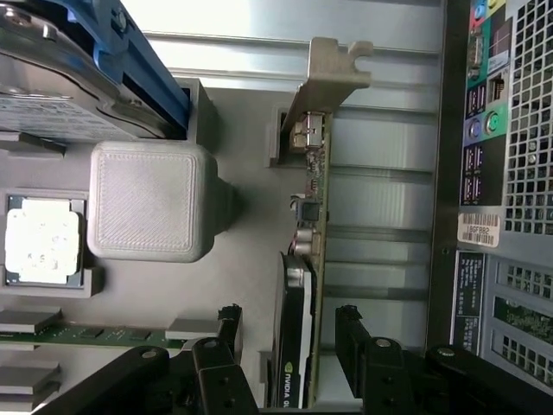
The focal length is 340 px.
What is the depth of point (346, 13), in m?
0.22
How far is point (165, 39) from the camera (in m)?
0.22
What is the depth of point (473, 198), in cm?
19.6
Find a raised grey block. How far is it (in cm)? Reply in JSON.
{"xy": [152, 200], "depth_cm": 7.8}
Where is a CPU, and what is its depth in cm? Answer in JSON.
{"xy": [43, 242], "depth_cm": 20.2}
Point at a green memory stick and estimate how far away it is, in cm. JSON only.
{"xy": [86, 333], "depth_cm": 20.2}
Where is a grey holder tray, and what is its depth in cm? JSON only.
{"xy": [251, 234], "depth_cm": 22.1}
